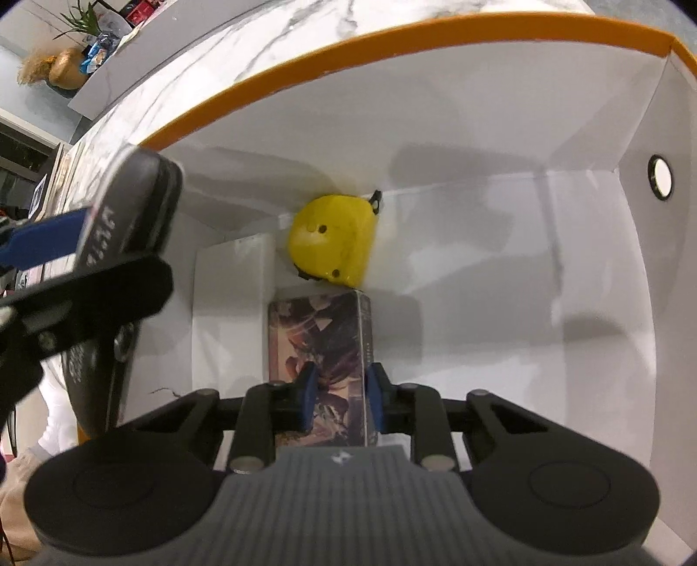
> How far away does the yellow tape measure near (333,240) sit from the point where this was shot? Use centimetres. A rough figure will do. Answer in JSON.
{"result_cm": 19}
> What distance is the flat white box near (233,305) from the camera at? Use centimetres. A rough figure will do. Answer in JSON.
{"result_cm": 19}
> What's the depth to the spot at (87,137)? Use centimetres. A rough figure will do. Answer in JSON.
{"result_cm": 54}
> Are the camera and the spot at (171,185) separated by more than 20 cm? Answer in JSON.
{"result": false}
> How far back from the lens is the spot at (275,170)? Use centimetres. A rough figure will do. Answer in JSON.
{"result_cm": 17}
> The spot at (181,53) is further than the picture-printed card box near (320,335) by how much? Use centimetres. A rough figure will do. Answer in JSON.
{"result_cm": 118}
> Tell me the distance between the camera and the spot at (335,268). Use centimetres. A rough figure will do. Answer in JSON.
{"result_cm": 18}
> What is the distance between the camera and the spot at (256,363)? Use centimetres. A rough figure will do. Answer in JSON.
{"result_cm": 18}
